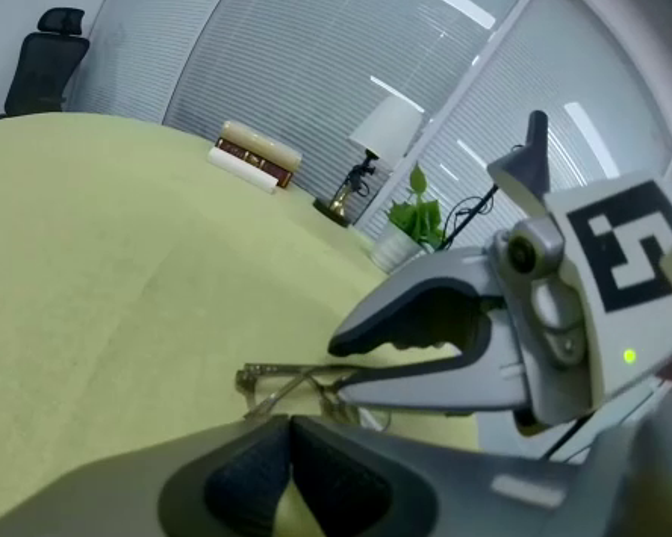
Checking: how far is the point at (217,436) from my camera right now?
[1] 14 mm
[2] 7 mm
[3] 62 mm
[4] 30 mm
3

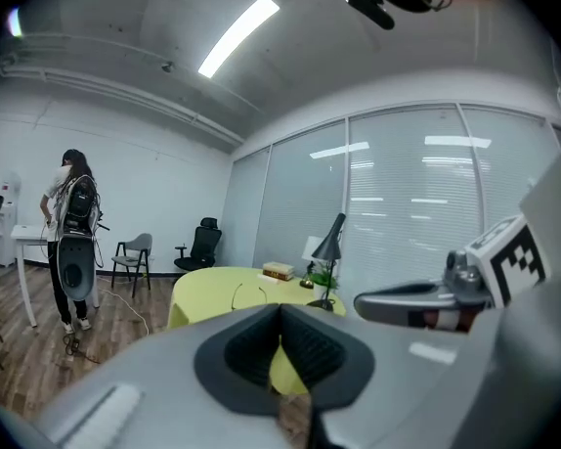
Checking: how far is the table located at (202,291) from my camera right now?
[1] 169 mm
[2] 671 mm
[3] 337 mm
2

